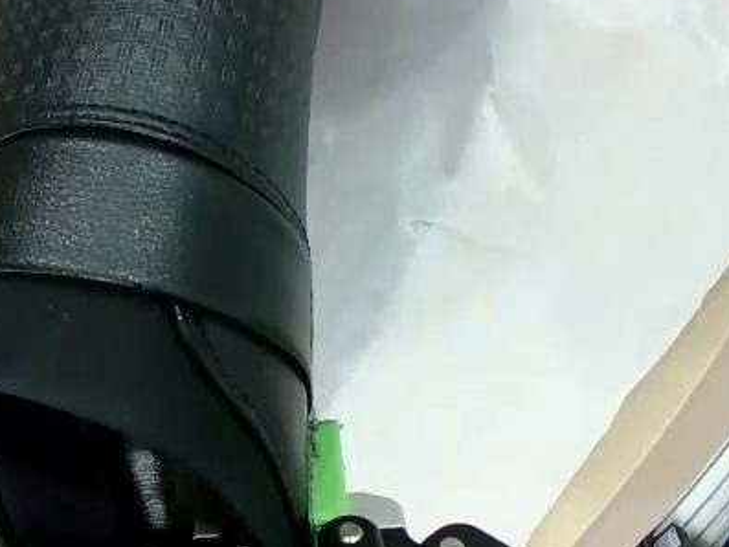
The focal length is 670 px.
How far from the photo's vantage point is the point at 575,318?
313 mm

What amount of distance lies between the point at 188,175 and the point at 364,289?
0.524ft

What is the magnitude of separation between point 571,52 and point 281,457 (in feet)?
0.585

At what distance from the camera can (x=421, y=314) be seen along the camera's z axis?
0.256 metres

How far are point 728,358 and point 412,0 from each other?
313 millimetres

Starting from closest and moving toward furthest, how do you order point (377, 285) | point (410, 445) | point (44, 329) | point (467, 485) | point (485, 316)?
point (44, 329)
point (377, 285)
point (485, 316)
point (410, 445)
point (467, 485)

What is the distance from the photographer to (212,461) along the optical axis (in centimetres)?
8.7

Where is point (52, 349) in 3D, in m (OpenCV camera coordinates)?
(-0.040, 0.010, 0.080)

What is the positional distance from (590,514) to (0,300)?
15.51 inches

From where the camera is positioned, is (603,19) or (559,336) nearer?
(603,19)

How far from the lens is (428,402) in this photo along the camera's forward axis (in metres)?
0.293

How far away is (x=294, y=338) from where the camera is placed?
10.4 cm

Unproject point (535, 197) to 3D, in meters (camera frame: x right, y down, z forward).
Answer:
(0.065, -0.029, 0.248)

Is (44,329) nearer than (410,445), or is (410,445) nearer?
(44,329)

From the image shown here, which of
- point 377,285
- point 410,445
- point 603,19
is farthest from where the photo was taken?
point 410,445

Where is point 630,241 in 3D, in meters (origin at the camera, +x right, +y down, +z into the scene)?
(0.121, -0.014, 0.287)

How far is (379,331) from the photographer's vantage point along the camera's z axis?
0.253 meters

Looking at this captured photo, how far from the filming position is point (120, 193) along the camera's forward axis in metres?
0.087

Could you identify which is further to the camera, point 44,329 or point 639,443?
point 639,443

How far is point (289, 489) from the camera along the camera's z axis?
98mm

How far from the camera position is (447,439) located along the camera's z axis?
0.322 meters

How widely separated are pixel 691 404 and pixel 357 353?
0.904 ft
